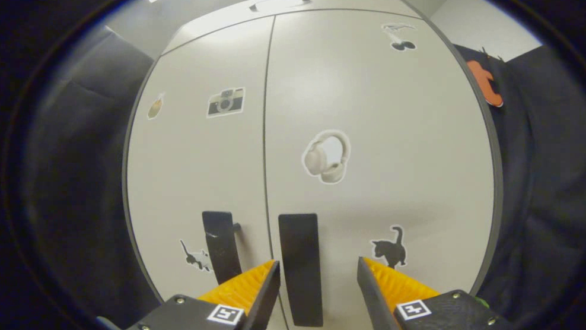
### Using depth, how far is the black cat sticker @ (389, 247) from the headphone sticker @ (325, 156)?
0.120 m

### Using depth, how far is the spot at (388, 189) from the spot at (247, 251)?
0.162 m

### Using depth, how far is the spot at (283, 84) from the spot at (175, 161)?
0.170 m

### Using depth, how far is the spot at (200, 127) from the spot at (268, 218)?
0.146 m

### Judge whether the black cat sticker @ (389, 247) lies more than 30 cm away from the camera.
No

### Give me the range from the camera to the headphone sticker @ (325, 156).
0.175 m

